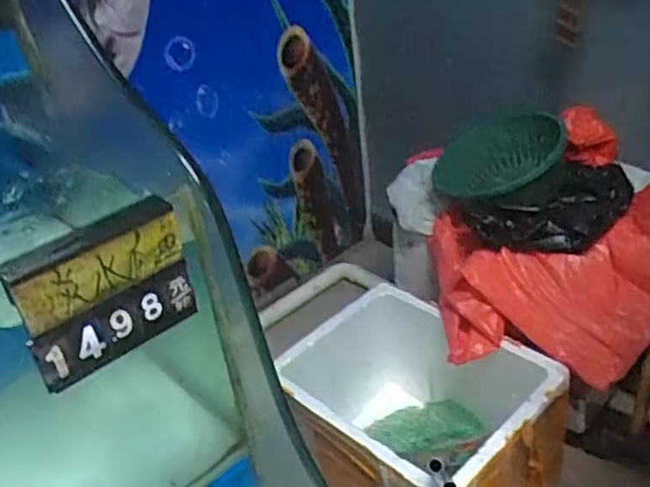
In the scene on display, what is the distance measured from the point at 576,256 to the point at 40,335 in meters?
1.26

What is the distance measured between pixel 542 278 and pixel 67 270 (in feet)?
3.91

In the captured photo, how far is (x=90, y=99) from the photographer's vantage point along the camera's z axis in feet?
2.21

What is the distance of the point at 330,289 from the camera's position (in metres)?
2.37

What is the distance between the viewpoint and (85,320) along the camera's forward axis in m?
0.45

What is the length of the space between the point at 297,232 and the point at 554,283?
1.20 meters

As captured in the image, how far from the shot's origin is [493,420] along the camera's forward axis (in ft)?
5.66

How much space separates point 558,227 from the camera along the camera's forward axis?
4.806 feet

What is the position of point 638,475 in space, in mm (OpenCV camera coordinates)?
(741, 549, 1557)

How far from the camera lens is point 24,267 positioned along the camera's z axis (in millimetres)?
407

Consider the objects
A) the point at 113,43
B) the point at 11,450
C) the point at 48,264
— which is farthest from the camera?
the point at 113,43

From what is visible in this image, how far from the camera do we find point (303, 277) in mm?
2503

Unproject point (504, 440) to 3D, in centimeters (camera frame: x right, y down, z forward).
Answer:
(32.5, 35.9, 119.4)

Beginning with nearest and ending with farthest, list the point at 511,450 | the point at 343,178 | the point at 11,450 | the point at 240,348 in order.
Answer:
the point at 240,348 → the point at 11,450 → the point at 511,450 → the point at 343,178

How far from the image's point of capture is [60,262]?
1.381ft

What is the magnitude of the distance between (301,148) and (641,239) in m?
1.29

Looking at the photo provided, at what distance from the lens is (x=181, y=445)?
65.2 cm

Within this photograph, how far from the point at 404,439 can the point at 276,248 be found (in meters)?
0.95

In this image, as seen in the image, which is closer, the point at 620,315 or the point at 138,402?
the point at 138,402

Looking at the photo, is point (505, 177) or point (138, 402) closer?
point (138, 402)

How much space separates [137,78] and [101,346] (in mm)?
1490

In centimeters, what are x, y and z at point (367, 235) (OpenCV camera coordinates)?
(17.9, -3.4, 276.8)

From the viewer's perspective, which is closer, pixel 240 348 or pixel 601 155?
pixel 240 348
